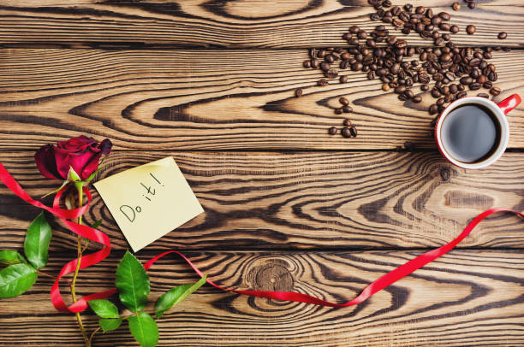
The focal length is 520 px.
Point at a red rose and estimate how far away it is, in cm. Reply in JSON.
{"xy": [71, 157], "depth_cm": 48.2}
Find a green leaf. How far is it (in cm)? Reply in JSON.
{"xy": [132, 283], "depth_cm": 49.4}
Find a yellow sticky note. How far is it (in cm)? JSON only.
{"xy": [149, 201], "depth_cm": 52.3}
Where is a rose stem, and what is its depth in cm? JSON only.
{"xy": [78, 261], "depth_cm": 50.7}
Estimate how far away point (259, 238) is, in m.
0.531
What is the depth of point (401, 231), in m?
0.534
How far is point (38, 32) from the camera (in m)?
0.540
